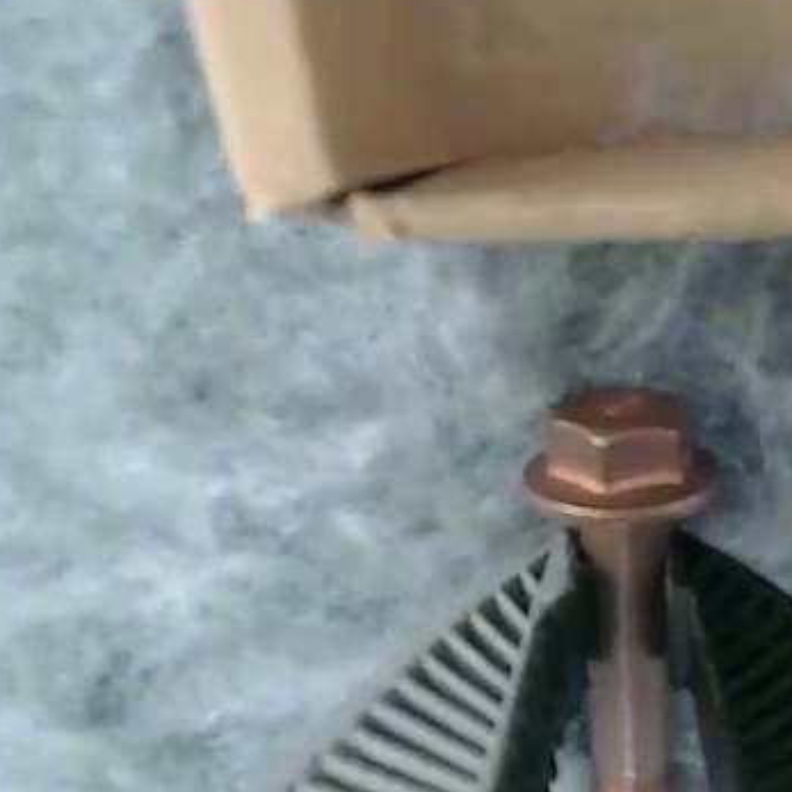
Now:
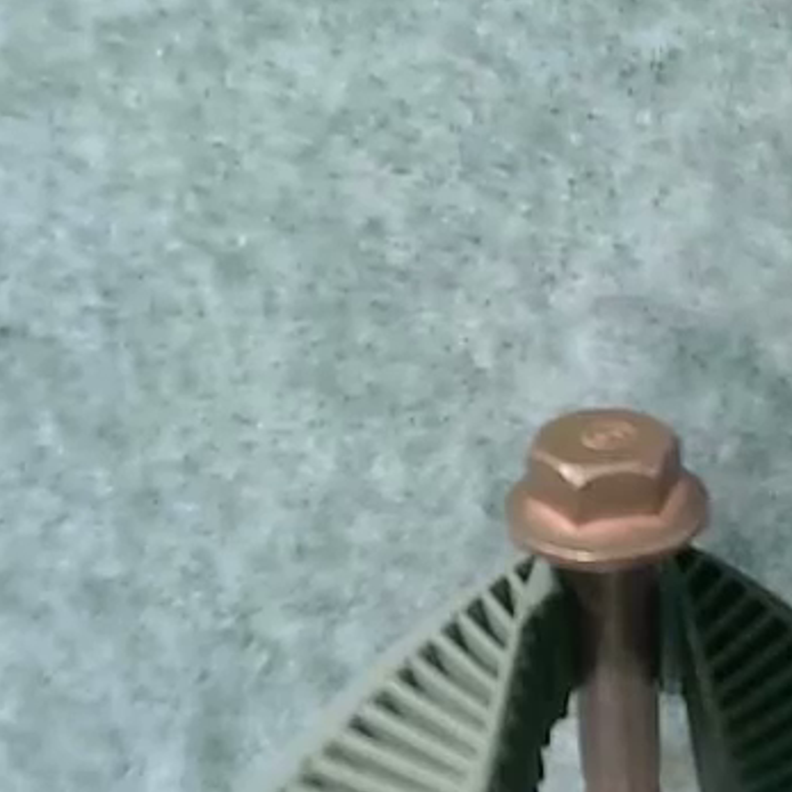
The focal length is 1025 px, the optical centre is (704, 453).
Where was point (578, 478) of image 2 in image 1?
moved
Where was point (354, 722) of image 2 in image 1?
on the gripper
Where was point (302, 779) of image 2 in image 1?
on the gripper
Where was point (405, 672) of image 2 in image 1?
on the gripper
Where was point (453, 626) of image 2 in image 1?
on the gripper
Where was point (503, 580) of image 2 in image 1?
on the gripper
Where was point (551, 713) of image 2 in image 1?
on the gripper
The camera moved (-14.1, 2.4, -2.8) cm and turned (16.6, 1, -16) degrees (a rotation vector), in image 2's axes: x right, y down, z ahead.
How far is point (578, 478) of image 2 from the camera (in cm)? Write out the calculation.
Match in image 1: it moved, so can't triangulate
Depth: about 10.6 cm
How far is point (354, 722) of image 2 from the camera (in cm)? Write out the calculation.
Match in image 1: it moves with the camera, so can't triangulate
Depth: about 9.6 cm
